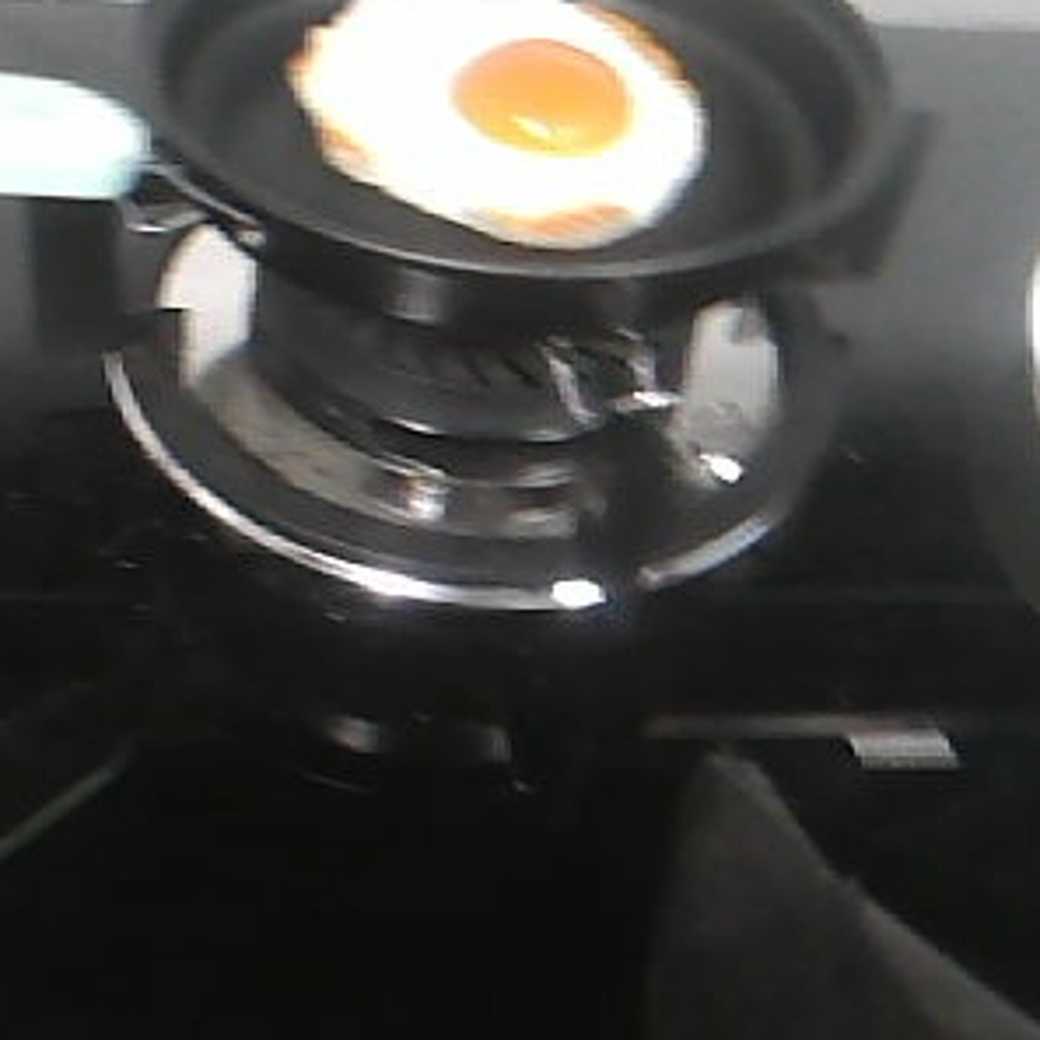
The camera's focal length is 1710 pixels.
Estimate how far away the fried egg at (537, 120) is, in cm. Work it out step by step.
Physical span ≈ 9.2 cm
Endpoints: (328, 25), (684, 188)
Span in the image = √((684 - 328)² + (188 - 25)²) = 392 px
Depth = focal length · physical span / span in the image = 1710 · 9.2 / 392 = 40.1 cm
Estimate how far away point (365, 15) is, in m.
0.403
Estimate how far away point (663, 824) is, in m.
0.332
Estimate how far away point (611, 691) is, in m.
0.356
